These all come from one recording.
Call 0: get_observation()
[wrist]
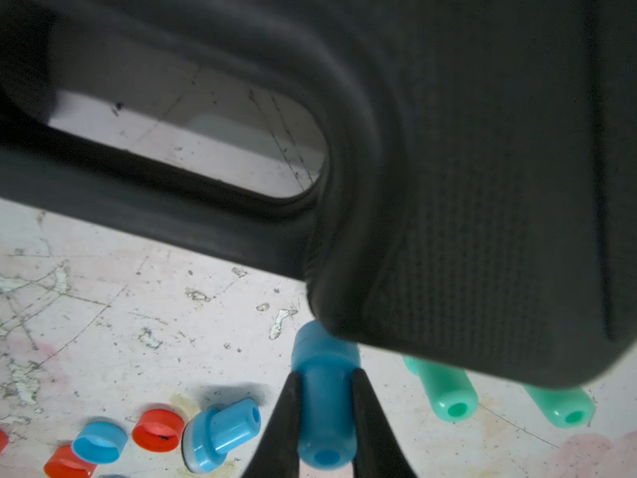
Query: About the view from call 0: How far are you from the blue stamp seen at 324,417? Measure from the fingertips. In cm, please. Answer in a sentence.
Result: Measured at the fingertips, my distance to the blue stamp seen at 324,417 is 2 cm.
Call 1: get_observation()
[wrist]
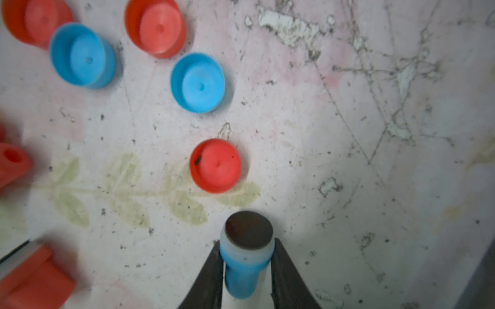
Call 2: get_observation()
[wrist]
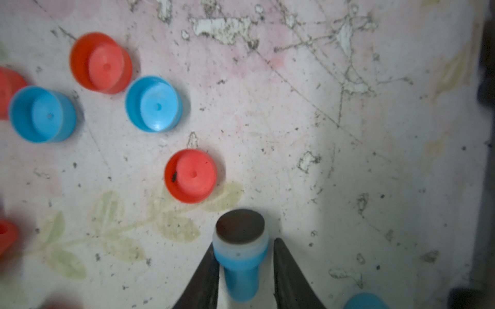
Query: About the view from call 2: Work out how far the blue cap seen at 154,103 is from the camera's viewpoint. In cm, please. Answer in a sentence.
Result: The depth of the blue cap seen at 154,103 is 9 cm.
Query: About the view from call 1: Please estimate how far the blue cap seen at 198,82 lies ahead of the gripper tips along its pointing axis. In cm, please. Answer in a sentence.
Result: Measured along the approach axis, the fingertips are short of the blue cap seen at 198,82 by 3 cm.
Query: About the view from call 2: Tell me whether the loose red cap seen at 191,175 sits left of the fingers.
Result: Yep
